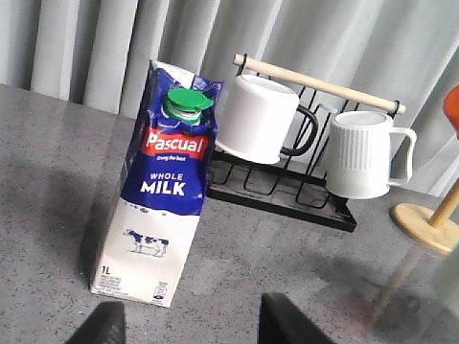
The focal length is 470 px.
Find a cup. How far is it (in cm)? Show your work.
Pixel: (356, 158)
Opposite edges: (364, 199), (374, 112)
Size in pixels = √((374 − 364)² + (199 − 112)²) = 88 px
Physical size ≈ 11.3 cm
Depth = focal length × physical size / size in pixels = 470 × 11.3 / 88 = 60.4 cm
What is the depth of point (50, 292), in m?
0.41
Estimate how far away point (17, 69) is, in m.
0.73
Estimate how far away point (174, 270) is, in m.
0.41
